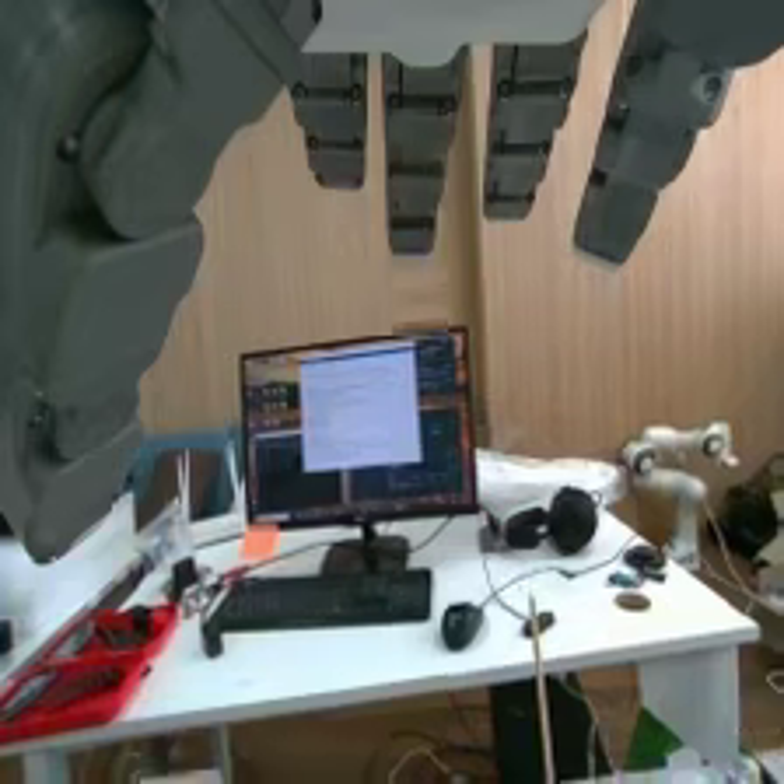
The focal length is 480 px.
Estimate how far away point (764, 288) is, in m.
2.734
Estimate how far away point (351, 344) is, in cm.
112.1
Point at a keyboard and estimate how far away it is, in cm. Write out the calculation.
Location: (323, 600)
Opposite edges: (220, 607), (433, 594)
Apparent span = sqrt((433 - 220)^2 + (607 - 594)^2) = 213 px
True span ≈ 43.1 cm
Distance = focal length * true span / apparent span = 480 * 43.1 / 213 = 97.1 cm
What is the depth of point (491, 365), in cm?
261.6
